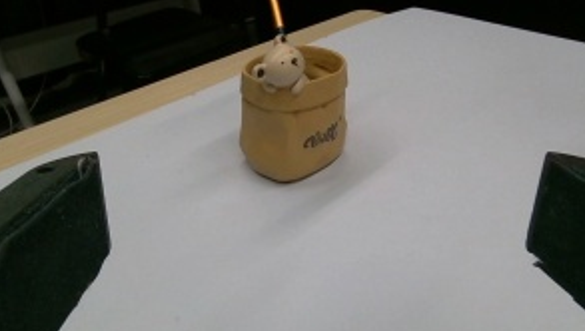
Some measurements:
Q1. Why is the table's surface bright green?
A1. The table's surface isn't green; it's white or pale grey.

Q2. Tell me the distance from the viewpoint to the surface at column 492, row 104. Measure in mm.
A2. Looks like 409 mm.

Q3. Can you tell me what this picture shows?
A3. A tan, sack-shaped holder with a little animal figure at its rim stands on a pale tabletop, with two dark gripper jaws at the sides of the view.

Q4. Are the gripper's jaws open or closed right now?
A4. Open, with the jaws wide apart.

